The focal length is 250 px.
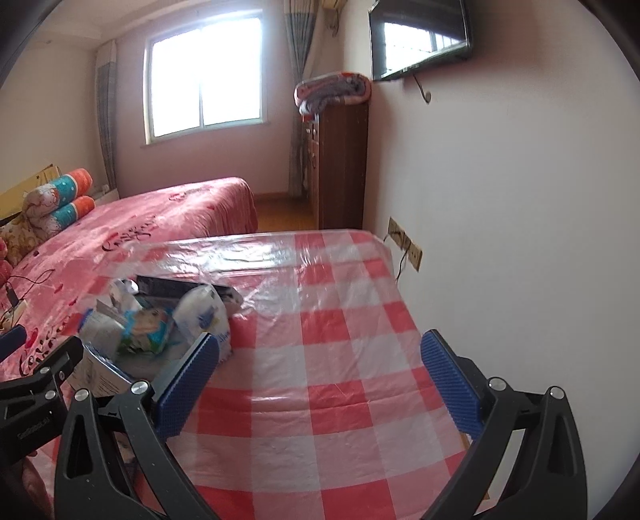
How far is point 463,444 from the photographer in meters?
0.16

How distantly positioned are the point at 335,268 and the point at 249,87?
2.62m

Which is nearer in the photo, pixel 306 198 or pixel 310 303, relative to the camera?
pixel 310 303

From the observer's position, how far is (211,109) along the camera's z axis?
6.967 feet

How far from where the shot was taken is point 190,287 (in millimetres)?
269

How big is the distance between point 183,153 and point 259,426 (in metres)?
2.87

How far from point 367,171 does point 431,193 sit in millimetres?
807

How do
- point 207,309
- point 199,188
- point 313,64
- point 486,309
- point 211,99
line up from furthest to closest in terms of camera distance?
point 211,99 > point 313,64 > point 199,188 > point 486,309 > point 207,309

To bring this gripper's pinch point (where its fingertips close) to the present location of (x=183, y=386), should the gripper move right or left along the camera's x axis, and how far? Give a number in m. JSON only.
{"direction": "left", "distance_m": 0.051}

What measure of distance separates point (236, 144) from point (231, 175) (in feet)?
1.18

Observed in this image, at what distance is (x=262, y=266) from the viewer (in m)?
0.42

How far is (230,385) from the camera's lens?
0.23 meters

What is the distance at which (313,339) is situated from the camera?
28.8cm

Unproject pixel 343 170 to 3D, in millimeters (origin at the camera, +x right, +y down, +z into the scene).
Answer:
(138, -606, 1506)

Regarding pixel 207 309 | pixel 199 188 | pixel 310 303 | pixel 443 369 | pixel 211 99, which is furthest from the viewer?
pixel 211 99

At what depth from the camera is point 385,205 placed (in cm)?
125.3

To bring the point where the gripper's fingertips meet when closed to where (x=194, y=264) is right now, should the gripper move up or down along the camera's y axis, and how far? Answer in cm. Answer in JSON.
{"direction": "up", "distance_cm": 3.6}

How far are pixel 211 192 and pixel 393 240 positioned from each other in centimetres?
101.5

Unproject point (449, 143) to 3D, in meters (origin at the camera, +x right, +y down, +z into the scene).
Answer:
(0.398, -0.376, 0.625)

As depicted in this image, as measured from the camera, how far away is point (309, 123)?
175.8 centimetres

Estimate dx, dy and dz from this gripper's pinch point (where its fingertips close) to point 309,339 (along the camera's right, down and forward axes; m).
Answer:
(-0.017, 0.054, 0.157)

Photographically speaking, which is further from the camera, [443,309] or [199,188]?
[199,188]

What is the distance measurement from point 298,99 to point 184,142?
5.553 feet

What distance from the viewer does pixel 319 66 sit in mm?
1889

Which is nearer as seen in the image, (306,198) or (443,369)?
(443,369)

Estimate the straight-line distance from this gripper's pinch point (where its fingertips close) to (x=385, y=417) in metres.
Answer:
0.14

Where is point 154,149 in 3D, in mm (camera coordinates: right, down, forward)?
(-1922, -1311, 2109)
